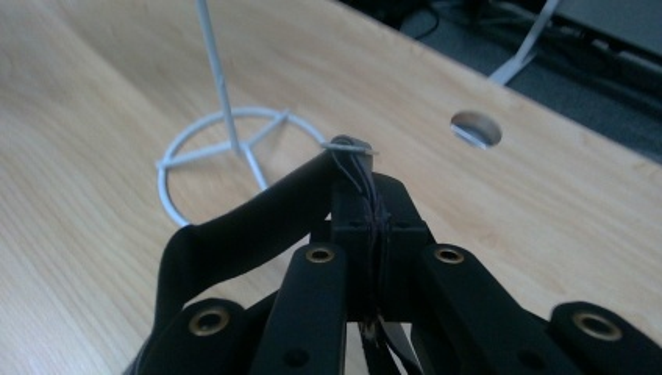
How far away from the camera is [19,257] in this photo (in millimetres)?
218

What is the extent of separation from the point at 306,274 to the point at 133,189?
237mm

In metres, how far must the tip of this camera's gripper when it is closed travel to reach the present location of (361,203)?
0.020

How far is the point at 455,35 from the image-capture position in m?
1.618

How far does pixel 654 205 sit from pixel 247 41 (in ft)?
1.392

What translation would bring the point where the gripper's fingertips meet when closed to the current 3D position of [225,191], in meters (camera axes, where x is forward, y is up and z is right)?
(0.149, 0.003, -0.089)

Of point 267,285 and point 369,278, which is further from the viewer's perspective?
point 267,285

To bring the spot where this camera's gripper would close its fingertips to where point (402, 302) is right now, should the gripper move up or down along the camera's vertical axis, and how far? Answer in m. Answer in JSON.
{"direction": "down", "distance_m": 0.021}

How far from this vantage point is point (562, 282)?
241mm

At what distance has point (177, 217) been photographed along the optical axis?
24.0cm

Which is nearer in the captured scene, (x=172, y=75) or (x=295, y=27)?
(x=172, y=75)

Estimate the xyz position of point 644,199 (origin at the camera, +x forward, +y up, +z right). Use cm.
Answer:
(29.1, -1.1, 27.1)

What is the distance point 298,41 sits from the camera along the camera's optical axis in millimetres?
392

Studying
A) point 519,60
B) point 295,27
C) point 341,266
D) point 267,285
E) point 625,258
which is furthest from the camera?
point 519,60

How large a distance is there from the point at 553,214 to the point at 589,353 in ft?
0.873

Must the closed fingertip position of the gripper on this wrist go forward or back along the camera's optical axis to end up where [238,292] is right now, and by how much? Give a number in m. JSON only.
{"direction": "forward", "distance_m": 0.104}

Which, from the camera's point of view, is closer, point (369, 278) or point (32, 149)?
point (369, 278)

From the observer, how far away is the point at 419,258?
0.247 ft

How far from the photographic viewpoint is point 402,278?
8.0 centimetres

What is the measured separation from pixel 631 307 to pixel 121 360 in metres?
0.329

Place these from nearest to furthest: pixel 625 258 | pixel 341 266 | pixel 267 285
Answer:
pixel 341 266, pixel 267 285, pixel 625 258

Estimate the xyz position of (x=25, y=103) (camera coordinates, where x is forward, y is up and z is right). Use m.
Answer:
(0.298, 0.073, -0.269)

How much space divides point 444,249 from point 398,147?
23.7 centimetres

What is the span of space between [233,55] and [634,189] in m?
0.406

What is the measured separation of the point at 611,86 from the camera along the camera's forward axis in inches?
57.87

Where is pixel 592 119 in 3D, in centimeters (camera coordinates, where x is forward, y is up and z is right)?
(132.5, 26.6, 103.2)

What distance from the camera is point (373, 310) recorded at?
0.083 m
